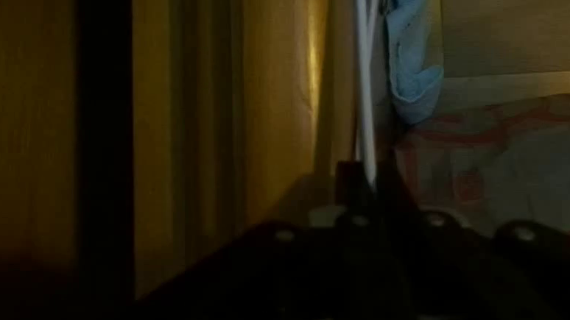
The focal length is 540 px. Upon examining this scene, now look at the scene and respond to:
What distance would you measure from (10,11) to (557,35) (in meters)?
0.487

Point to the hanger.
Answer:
[362, 20]

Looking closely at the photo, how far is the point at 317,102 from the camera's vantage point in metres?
0.195

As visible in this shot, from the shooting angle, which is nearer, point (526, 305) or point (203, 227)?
point (526, 305)

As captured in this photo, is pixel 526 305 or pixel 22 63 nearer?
pixel 526 305

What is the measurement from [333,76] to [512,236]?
99 mm

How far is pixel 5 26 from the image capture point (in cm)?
36.7

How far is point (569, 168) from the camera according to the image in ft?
1.299

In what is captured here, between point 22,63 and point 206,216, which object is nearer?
point 206,216

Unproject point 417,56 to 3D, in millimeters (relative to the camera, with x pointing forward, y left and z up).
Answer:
(494, -121, 96)

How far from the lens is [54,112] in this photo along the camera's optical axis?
0.414 m

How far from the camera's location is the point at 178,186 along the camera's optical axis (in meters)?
0.252

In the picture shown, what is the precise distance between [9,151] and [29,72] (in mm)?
61

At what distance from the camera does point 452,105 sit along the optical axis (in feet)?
1.781

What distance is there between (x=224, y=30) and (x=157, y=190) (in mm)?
89

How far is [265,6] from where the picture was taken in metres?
0.195

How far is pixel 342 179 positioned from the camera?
15.9cm

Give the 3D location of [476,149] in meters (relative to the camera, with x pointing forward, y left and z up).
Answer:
(0.420, -0.147, 0.008)
